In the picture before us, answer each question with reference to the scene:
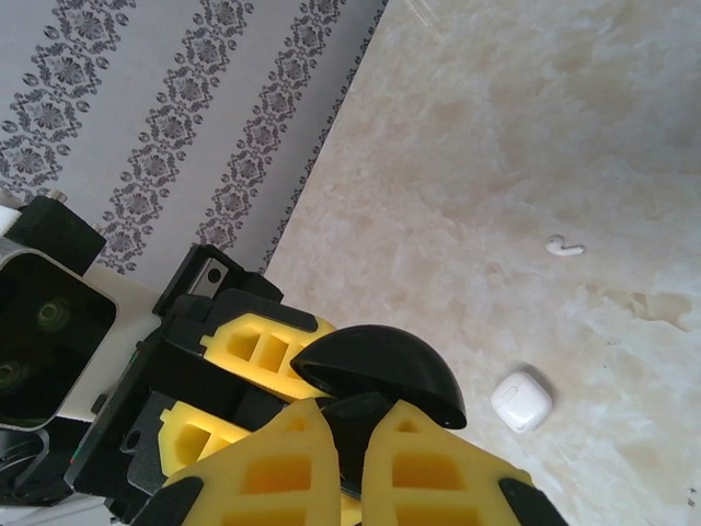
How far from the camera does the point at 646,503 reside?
0.311 metres

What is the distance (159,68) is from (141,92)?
41mm

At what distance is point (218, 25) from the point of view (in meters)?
0.611

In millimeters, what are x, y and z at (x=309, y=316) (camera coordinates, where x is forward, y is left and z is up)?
(137, 13, -15)

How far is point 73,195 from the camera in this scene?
0.559 meters

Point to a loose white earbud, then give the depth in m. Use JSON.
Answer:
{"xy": [561, 250], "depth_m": 0.401}

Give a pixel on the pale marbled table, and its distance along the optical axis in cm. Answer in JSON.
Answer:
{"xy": [526, 132], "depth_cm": 46.4}

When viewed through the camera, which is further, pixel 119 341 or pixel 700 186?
pixel 700 186

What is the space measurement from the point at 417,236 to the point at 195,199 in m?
0.358

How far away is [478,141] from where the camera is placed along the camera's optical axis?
1.652 feet

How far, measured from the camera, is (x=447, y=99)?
554 mm

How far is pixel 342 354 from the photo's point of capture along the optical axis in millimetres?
104

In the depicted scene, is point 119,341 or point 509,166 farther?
point 509,166

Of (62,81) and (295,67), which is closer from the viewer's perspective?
(62,81)

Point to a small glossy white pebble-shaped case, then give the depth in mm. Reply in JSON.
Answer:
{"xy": [520, 400], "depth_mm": 369}

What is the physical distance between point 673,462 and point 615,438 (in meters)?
0.037

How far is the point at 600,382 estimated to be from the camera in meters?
0.352

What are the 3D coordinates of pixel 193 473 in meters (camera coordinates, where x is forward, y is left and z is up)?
(0.065, 0.024, -0.031)

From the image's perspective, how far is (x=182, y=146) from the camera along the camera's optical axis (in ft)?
2.065

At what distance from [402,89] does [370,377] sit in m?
0.593
